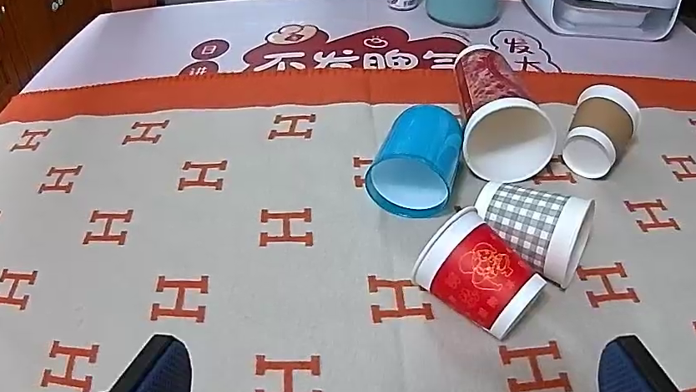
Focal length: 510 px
In an upside-down mirrored copy of this picture, flipped only top to bottom, which half holds the red cup at pixel 468,267: right or left? -> right
Which way should the gripper drift, right or left, to bump into the red cup at pixel 468,267? -> right
